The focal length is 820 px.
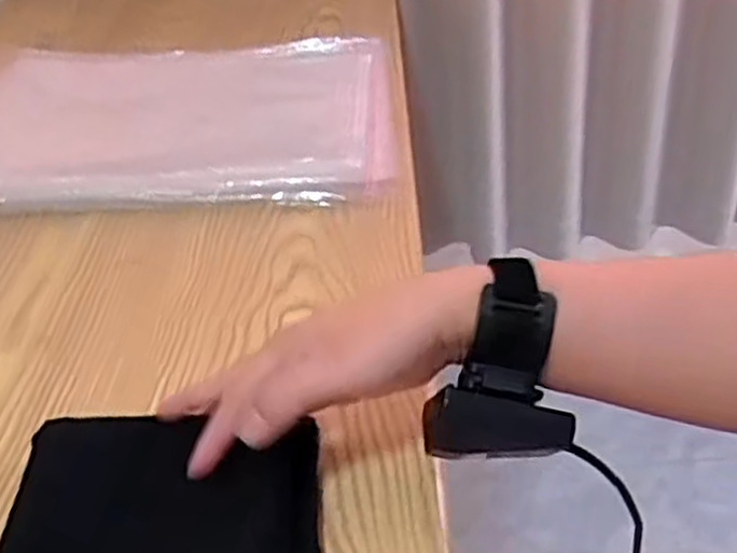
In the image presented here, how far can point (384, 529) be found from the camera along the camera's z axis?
40.5 centimetres

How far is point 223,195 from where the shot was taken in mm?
662

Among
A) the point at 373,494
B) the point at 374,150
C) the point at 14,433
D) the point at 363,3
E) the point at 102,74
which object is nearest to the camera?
the point at 373,494

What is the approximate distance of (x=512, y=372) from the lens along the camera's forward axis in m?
0.40

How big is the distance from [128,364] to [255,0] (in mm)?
754

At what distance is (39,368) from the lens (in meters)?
0.52

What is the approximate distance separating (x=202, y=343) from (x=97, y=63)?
45.5 cm

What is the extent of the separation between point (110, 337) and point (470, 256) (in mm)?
1121

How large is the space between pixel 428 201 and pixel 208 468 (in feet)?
3.85

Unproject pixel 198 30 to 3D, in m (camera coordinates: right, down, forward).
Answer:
(-0.228, -0.330, 1.102)

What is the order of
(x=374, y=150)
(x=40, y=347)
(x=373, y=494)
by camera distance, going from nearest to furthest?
(x=373, y=494), (x=40, y=347), (x=374, y=150)

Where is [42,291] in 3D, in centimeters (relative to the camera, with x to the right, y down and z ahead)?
(-22.7, 1.1, 57.5)

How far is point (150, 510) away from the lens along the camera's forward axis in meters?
0.40

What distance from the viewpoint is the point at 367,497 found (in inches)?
16.57

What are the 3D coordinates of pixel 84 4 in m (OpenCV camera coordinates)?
(-0.424, -0.406, 1.229)

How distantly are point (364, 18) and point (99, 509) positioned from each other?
0.82 meters

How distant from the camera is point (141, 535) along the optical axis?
388 millimetres

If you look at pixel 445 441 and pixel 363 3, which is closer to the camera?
pixel 445 441

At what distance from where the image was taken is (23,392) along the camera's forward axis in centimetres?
50.3

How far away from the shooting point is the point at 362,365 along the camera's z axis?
372 mm

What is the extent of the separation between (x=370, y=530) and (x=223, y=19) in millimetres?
859

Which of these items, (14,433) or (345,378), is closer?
(345,378)

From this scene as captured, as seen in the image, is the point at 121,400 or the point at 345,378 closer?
the point at 345,378
